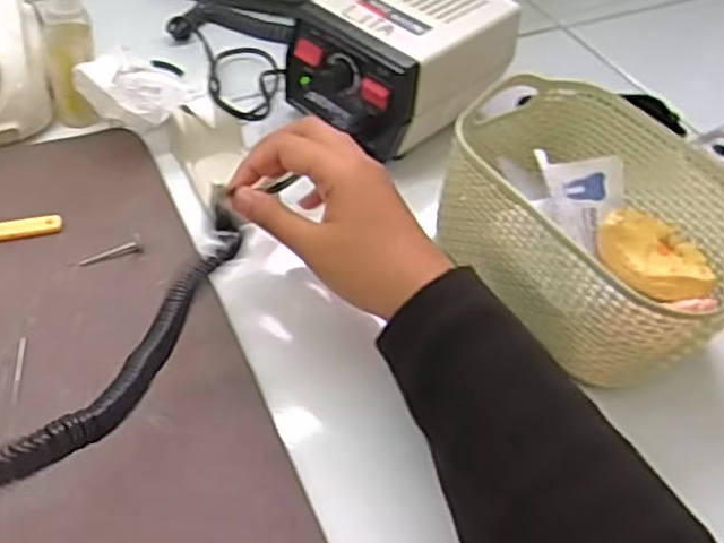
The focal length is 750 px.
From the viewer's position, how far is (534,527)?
12.79 inches

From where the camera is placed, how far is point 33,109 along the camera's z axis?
1.571 feet

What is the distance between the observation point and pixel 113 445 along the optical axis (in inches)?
13.94

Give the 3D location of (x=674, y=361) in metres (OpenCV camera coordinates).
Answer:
(0.161, 0.048, 0.447)

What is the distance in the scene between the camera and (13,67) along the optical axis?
46.0 centimetres

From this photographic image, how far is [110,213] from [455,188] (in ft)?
0.695

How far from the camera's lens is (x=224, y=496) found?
0.357m

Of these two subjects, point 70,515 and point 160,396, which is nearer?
point 70,515

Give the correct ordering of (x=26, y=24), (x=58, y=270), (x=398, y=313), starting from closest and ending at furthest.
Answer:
(x=398, y=313), (x=58, y=270), (x=26, y=24)

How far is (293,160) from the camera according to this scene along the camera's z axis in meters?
0.390

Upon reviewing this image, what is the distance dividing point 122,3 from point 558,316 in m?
0.449

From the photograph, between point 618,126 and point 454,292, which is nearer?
point 454,292

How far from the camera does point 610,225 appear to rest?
0.477 metres

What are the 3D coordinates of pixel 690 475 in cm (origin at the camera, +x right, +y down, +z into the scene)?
(16.1, 10.4, 42.9)

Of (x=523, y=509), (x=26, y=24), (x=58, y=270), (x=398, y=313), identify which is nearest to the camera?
(x=523, y=509)

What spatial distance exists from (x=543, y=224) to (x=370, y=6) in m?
0.200

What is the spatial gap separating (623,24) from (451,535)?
0.638 metres

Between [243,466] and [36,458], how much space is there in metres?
0.142

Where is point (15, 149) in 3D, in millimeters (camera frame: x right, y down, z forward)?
(-241, -85, 484)

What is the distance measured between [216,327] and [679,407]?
9.87 inches

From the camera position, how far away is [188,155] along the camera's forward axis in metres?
0.500

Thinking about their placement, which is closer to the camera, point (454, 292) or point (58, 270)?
point (454, 292)

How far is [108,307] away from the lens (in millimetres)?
414
